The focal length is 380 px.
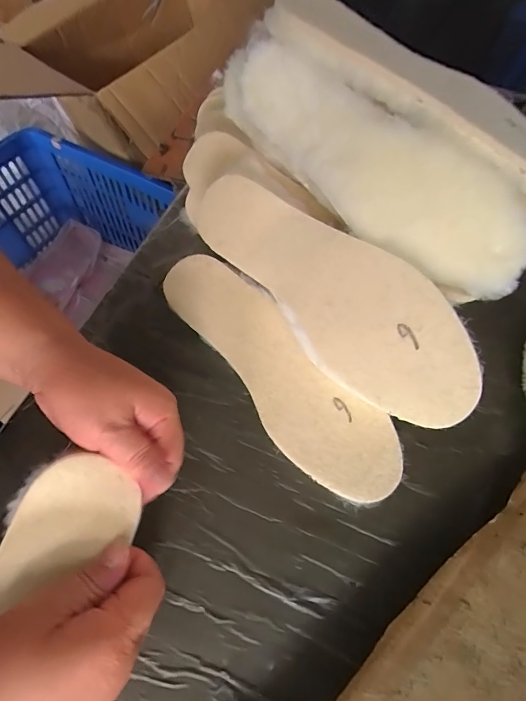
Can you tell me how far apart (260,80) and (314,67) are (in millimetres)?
43

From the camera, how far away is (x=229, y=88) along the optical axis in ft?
1.107

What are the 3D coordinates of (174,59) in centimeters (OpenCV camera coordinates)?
(-16.3, -54.0, 71.7)

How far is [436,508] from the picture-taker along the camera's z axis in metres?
0.303

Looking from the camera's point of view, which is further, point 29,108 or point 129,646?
point 29,108

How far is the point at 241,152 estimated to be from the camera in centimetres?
36.9

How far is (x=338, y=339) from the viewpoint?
284 millimetres

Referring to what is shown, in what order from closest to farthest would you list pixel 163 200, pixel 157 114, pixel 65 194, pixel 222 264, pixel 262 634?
pixel 262 634
pixel 222 264
pixel 157 114
pixel 163 200
pixel 65 194

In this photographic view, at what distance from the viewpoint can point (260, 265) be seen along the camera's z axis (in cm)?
31.6

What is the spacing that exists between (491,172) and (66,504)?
1.192 feet

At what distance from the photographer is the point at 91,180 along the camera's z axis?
2.733 feet

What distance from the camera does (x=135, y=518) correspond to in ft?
0.755

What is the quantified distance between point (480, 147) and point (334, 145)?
103mm

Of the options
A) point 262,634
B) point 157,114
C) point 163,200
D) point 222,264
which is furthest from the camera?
point 163,200

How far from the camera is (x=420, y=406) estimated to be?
0.276m

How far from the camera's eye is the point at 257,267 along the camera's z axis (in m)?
0.317

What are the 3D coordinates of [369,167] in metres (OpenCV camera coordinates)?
(0.081, -0.139, 0.289)

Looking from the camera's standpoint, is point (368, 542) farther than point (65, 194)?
No

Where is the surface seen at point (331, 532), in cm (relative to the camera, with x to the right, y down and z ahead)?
(5.4, 14.3, 29.2)

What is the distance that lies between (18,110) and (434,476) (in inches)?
52.23

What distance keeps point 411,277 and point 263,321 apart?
0.129 meters

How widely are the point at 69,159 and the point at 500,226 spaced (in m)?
0.849
